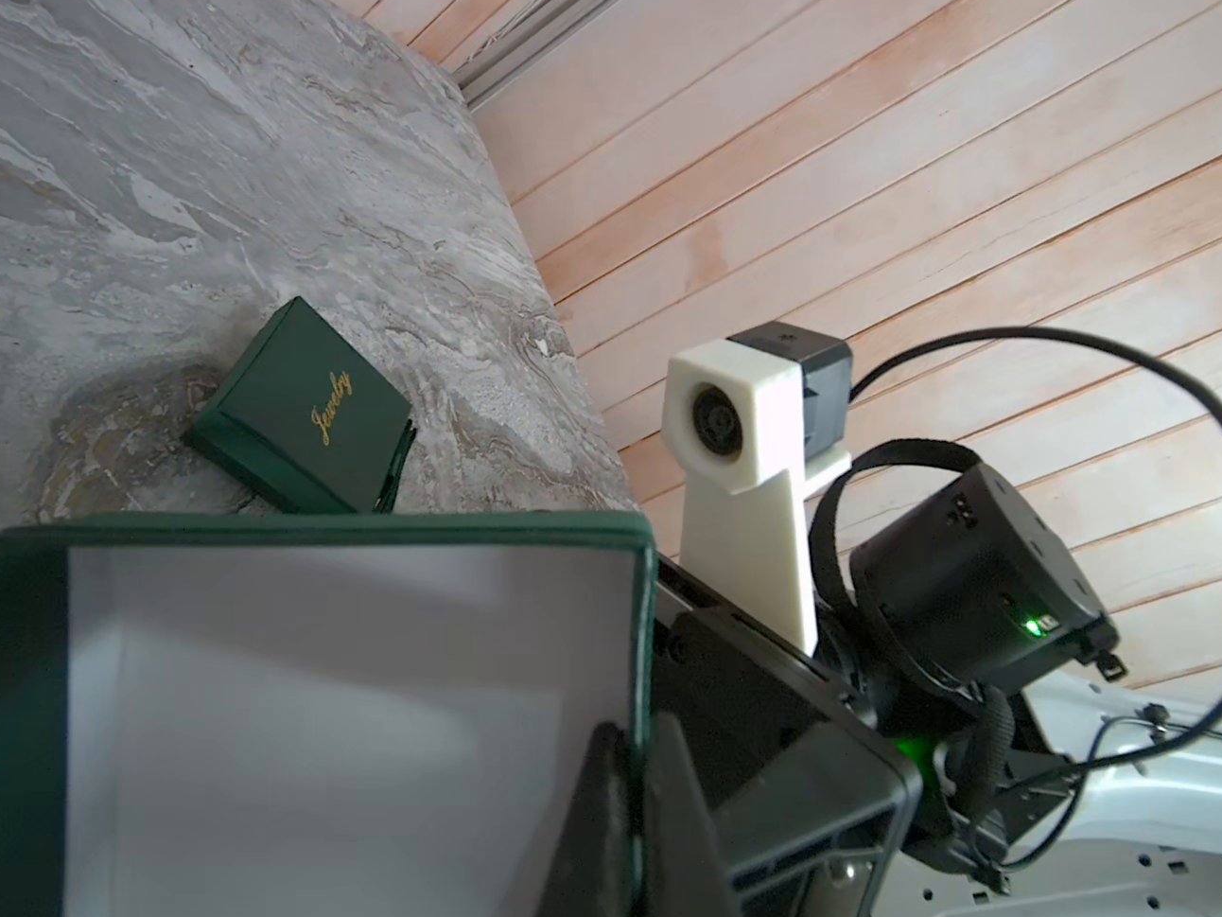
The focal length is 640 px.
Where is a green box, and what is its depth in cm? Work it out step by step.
Location: (303, 423)
Edge pixels: (236, 364), (399, 483)
Size in the image = √((399 − 236)² + (483 − 364)²) = 202 px
Real size ≈ 9.5 cm
Distance from the camera = focal length × real size ÷ size in the image = 640 × 9.5 ÷ 202 = 30.1 cm
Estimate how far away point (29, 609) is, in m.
0.095
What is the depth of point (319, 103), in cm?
46.6
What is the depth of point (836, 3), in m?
0.652
